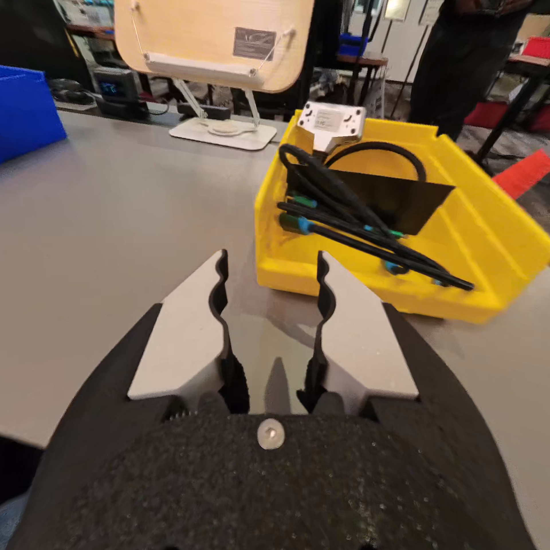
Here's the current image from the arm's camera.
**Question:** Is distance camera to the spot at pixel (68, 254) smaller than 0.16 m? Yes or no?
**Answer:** no

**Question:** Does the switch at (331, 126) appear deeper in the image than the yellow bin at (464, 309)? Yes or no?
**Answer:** yes

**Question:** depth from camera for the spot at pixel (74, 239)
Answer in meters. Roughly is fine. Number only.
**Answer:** 0.28

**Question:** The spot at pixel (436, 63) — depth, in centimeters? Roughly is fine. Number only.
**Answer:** 133

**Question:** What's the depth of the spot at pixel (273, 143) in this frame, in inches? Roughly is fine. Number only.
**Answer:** 21

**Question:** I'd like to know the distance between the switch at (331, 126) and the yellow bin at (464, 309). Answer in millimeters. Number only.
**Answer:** 282

